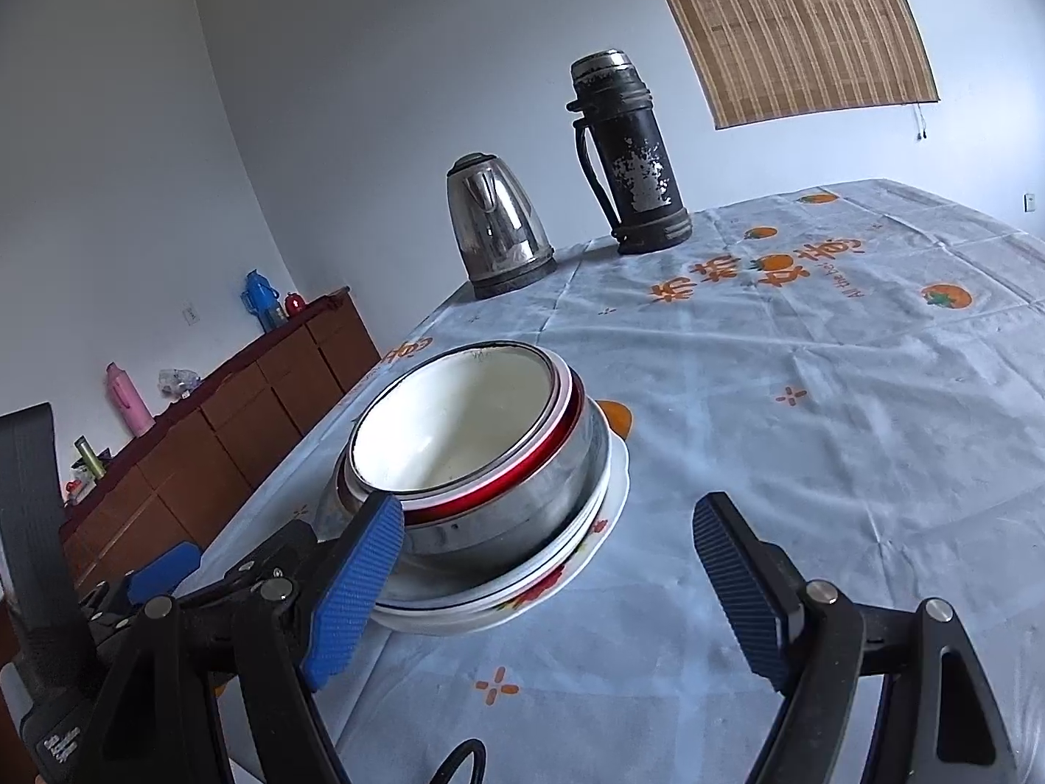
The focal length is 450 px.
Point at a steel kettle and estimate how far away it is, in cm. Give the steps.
Position in the image: (497, 230)
Edge pixels: (455, 237), (531, 205)
Size in the image = sqrt((531 - 455)**2 + (237 - 205)**2) = 82 px
True size ~ 14.6 cm
Distance from the camera = focal length * true size / size in the image = 450 * 14.6 / 82 = 80.1 cm
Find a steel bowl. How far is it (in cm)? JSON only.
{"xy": [512, 517], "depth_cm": 16.8}
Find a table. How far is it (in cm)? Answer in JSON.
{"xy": [873, 385], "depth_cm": 24.3}
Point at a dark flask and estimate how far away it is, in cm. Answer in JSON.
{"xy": [630, 156], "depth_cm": 62.4}
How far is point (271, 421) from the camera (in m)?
1.877
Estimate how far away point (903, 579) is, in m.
0.133
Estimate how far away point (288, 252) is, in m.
2.491
